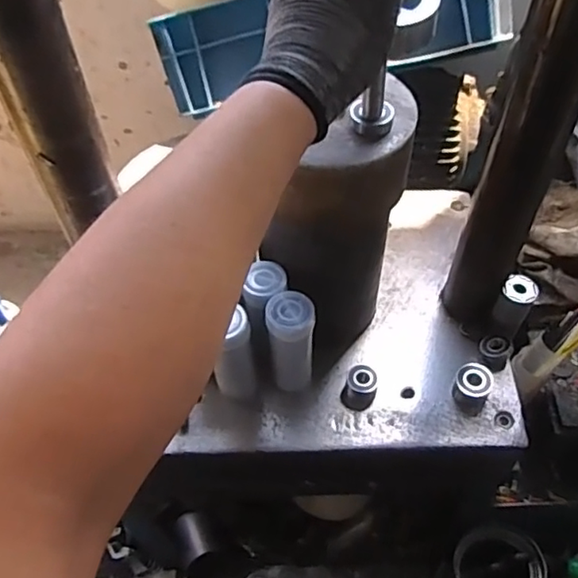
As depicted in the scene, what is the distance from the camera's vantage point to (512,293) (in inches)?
23.95

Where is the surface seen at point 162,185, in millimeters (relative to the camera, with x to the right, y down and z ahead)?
(-62, -49, 304)

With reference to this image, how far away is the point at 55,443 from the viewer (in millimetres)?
231

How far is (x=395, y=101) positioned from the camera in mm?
512

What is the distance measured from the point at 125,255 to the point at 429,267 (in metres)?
0.508

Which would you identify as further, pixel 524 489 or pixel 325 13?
pixel 524 489

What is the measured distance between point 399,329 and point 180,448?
275 millimetres

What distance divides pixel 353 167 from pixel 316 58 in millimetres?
115

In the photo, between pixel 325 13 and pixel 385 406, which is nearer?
pixel 325 13

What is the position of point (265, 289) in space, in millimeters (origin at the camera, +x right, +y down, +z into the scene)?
(-21, 2, 557)

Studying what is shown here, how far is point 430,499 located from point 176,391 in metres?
0.543

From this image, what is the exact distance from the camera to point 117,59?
43.19 inches

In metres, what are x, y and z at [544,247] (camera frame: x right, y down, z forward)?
(0.355, -0.056, 0.805)

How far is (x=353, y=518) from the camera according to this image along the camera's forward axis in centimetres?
88.1

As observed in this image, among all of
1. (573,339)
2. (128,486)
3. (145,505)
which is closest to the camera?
(128,486)

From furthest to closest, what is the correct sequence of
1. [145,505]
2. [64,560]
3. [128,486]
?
1. [145,505]
2. [128,486]
3. [64,560]

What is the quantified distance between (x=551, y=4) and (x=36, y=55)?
0.364 metres

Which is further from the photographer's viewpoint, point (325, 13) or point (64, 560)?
point (325, 13)

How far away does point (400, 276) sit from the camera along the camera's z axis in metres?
0.715

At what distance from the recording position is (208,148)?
319 mm

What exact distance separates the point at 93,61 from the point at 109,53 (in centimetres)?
3.9

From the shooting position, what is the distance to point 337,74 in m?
0.364

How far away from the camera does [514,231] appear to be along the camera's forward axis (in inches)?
22.32
